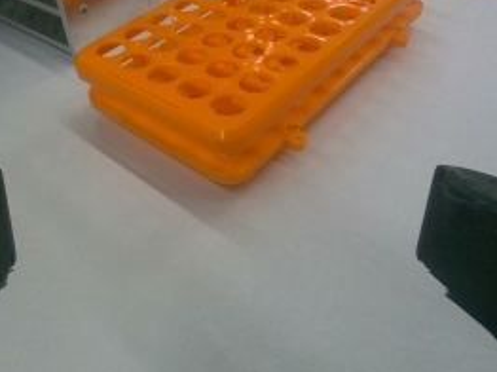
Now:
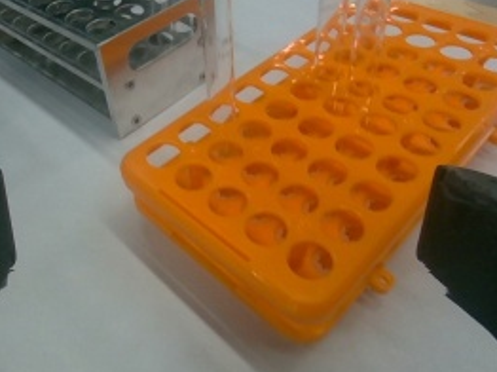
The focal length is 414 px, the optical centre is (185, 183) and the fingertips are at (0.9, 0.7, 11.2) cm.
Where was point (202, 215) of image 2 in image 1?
[142, 84]
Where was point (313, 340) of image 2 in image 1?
[241, 186]
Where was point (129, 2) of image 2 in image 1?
out of view
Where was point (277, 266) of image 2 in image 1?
[202, 110]
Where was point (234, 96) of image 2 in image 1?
[173, 8]
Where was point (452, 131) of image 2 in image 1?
[351, 19]
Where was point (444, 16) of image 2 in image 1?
out of view
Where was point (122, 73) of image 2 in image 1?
out of view
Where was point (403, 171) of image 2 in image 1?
[308, 45]
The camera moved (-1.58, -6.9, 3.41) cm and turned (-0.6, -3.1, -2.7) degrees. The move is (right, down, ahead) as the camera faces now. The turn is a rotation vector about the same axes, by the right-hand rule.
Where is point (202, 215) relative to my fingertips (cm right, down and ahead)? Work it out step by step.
Match in image 1: (142, 84)
Lens distortion: small
Corrected for the turn = (142, 84) rotated by (0.6, 3.1, 2.7) degrees = (169, 78)
Parallax in y = 78 − 215 = -137 px
Pixels from centre = 78 − 183 = -105 px
Depth = (focal length × move down − pixels from centre × move ahead) ÷ parallax = (414 × (-6.9) − (-105) × 3.41) ÷ (-137) = (-2856.6 − (-358.05)) ÷ (-137) = -2498.55 ÷ (-137) = 18.2 cm
Right of the camera = (x − centre x) × depth ÷ focal length = (202 − 185) × 18.2 ÷ 414 = 0.7 cm
Down from the camera = (y − centre y) × depth ÷ focal length = (215 − 183) × 18.2 ÷ 414 = 1.4 cm
Offset = (right, down, depth) − fingertips = (0.7, 1.4, 18.2) − (0.9, 0.7, 11.2) = (-0.2, 0.7, 7.0) cm
Between the fingers? no
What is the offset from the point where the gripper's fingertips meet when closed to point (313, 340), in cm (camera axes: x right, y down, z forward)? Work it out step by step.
Match in image 1: (241, 186)
Lens distortion: small
Corrected for the turn = (241, 186) rotated by (0.6, 3.1, 2.7) degrees = (264, 185)
Parallax in y = 185 − 340 = -155 px
Pixels from centre = 185 − 183 = 2 px
Depth = (focal length × move down − pixels from centre × move ahead) ÷ parallax = (414 × (-6.9) − 2 × 3.41) ÷ (-155) = (-2856.6 − 6.82) ÷ (-155) = -2863.42 ÷ (-155) = 18.5 cm
Right of the camera = (x − centre x) × depth ÷ focal length = (313 − 185) × 18.5 ÷ 414 = 5.7 cm
Down from the camera = (y − centre y) × depth ÷ focal length = (340 − 183) × 18.5 ÷ 414 = 7.0 cm
Offset = (right, down, depth) − fingertips = (5.7, 7.0, 18.5) − (0.9, 0.7, 11.2) = (4.8, 6.3, 7.3) cm
Between the fingers? no
